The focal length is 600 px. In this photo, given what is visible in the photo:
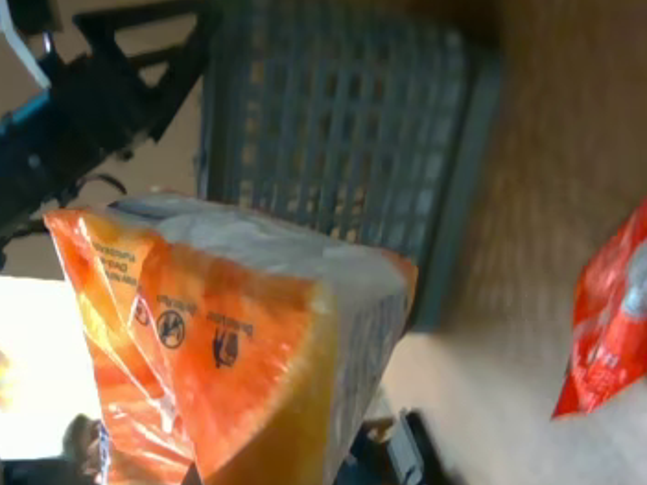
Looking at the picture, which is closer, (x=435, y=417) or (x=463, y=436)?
(x=463, y=436)

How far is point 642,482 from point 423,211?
12.74 inches

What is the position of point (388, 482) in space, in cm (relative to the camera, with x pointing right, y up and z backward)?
(7.6, -28.7, -71.4)

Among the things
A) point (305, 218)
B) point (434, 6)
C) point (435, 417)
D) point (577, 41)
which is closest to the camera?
point (577, 41)

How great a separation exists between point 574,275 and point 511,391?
0.13 m

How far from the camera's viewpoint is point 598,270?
0.40 metres

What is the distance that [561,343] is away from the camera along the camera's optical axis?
1.545 feet

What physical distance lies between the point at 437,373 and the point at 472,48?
0.34 meters

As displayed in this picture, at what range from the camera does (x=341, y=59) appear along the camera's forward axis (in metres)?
0.55

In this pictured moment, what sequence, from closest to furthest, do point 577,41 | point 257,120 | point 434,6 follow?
point 577,41 → point 257,120 → point 434,6

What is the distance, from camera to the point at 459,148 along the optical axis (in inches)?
24.45

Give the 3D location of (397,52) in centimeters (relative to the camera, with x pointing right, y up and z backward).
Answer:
(6.5, 17.2, -56.2)

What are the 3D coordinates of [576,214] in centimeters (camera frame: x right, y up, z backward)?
(18.7, 2.0, -47.0)

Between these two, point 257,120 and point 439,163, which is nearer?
point 257,120

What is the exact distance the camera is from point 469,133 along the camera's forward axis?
61.7 centimetres

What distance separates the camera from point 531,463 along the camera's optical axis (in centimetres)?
49.2

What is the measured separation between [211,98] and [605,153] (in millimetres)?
315

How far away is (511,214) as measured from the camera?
22.11 inches

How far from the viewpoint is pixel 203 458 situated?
7.7 cm

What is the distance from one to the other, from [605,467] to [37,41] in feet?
1.51

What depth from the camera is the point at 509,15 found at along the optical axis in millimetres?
597

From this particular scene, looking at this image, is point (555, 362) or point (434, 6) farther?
point (434, 6)

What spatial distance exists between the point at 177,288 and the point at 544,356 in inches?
18.20
